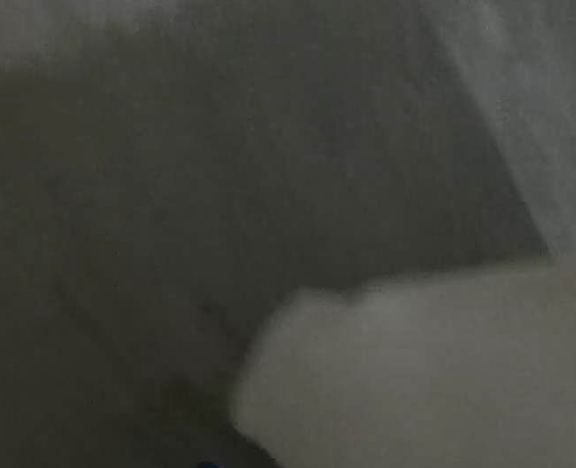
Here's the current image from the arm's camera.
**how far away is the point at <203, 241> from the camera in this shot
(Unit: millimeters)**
373 mm

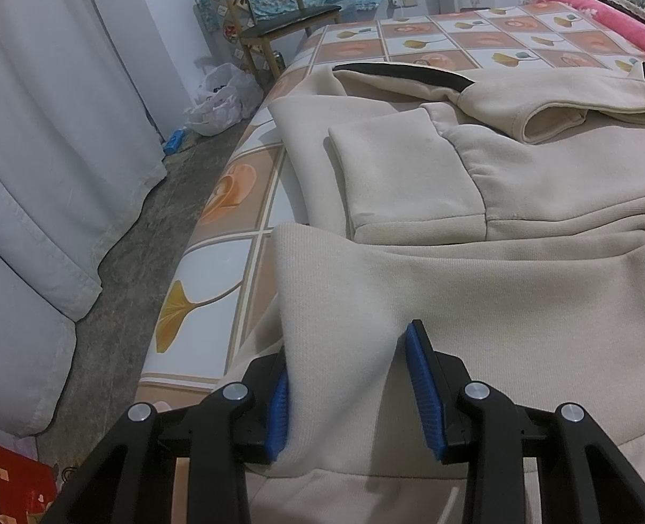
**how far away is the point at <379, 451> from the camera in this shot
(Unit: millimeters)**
102 mm

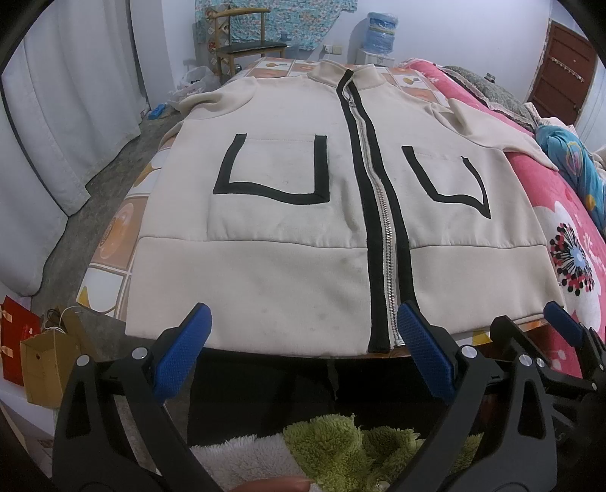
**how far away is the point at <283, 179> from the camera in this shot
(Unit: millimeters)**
240 mm

